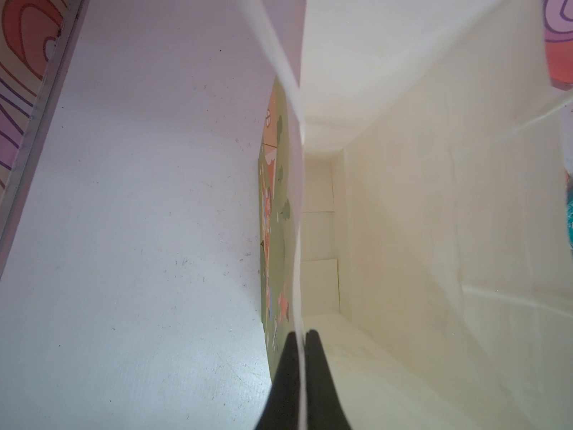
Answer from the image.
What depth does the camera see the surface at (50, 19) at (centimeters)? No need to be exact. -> 36
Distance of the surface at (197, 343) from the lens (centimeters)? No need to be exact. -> 31
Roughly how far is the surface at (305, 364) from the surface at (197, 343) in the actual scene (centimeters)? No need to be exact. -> 29
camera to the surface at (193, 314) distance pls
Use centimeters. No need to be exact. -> 32
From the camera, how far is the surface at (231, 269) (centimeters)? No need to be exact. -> 33
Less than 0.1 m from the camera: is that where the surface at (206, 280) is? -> no
